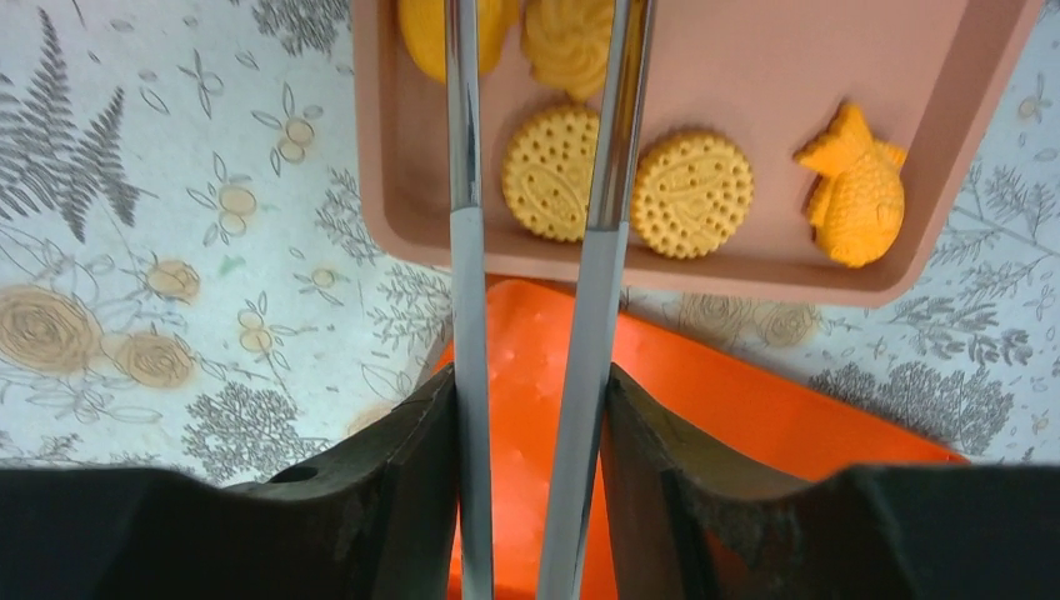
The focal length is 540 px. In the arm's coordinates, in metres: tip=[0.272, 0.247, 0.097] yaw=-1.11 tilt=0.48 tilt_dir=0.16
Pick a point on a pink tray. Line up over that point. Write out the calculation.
Pink tray: pixel (775, 75)
Going straight down, the gripper lands at: (532, 372)
Gap right in the picture ≈ 0.104 m
Gap up in the picture ≈ 0.074 m
Picture right, in the arm's axes = (cos(yaw), sin(yaw)) = (cos(-1.11), sin(-1.11)) = (0.445, -0.896)
Picture up, in the arm's axes = (-sin(yaw), cos(yaw)) = (0.896, 0.445)
Move = gap right × picture right + gap up × picture up = 0.104 × (0.445, -0.896) + 0.074 × (0.896, 0.445) = (0.113, -0.060) m
New position = tip + move = (0.272, 0.247) + (0.113, -0.060) = (0.385, 0.187) m
Distance to move = √(0.113² + (-0.060)²) = 0.128 m
Lined up to begin with (within 0.02 m)? 0.128 ≥ 0.02, so no
